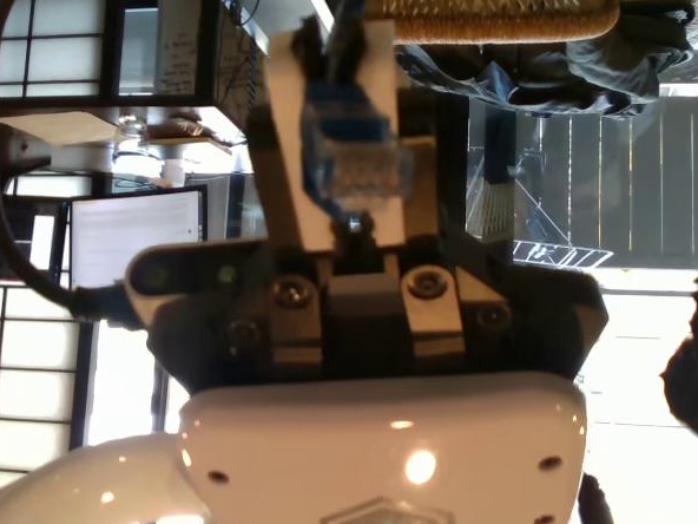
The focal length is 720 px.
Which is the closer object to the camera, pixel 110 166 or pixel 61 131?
pixel 61 131

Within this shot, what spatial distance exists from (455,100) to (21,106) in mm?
1340

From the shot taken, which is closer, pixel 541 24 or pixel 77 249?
pixel 541 24

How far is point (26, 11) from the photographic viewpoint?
2.599 meters

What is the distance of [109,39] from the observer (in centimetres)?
254.2

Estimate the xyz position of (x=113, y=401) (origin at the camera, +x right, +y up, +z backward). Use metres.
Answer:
(-0.894, -0.531, -2.729)

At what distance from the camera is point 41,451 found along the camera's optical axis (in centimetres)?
270.9

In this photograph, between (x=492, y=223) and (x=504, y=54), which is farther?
(x=492, y=223)

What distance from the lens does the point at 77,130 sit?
75.67 inches

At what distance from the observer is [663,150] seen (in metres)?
3.213

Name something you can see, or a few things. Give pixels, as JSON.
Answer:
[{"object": "clear plug", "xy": [363, 171]}]

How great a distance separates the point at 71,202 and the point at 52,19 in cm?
73.0

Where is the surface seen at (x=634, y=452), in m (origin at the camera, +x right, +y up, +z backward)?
(1.326, -0.883, -3.363)

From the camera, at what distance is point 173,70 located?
8.351 ft

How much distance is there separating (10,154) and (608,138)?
7.920ft

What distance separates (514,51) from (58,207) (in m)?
1.546

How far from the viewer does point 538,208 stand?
9.959 ft

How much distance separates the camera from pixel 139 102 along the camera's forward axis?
1724 mm
